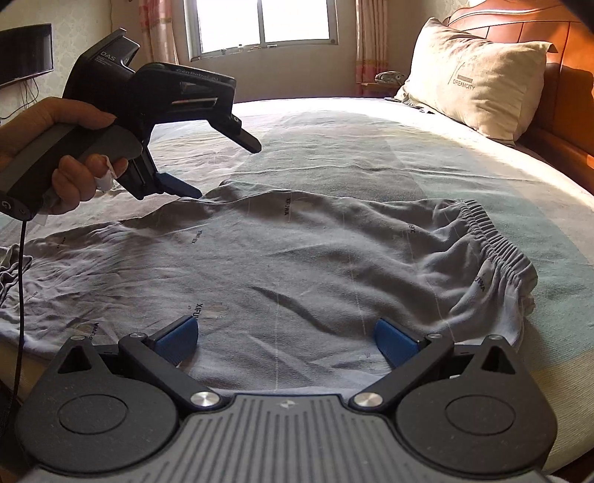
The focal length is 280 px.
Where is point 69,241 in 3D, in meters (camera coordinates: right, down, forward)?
(-0.255, -0.016, 0.248)

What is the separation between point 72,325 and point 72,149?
5.02 inches

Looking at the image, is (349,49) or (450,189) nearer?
(450,189)

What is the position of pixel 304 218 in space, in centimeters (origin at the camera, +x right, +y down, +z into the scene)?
(1.4, -3.2, 24.1)

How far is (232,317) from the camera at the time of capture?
161mm

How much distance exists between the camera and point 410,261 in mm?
187

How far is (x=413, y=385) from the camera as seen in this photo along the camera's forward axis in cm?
6.1

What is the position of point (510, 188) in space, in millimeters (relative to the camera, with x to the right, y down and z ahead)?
(319, -97, 294)

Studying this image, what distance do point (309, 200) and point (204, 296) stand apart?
13.6 centimetres

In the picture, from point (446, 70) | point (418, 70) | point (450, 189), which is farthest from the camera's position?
point (418, 70)

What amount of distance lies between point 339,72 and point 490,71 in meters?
1.982

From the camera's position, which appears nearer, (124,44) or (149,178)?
(124,44)

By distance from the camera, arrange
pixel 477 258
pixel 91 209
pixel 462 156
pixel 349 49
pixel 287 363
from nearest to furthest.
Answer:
pixel 287 363
pixel 477 258
pixel 91 209
pixel 462 156
pixel 349 49

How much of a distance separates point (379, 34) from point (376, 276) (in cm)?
251.7

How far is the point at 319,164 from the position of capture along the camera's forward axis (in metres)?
0.369

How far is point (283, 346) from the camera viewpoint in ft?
0.464

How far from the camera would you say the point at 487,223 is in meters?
0.171

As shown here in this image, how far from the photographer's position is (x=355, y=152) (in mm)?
409

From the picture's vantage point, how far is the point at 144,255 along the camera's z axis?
0.218 metres

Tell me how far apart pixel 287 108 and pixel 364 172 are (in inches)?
28.54

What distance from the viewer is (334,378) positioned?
4.85 inches

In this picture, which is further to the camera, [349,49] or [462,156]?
[349,49]

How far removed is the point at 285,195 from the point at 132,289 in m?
0.161
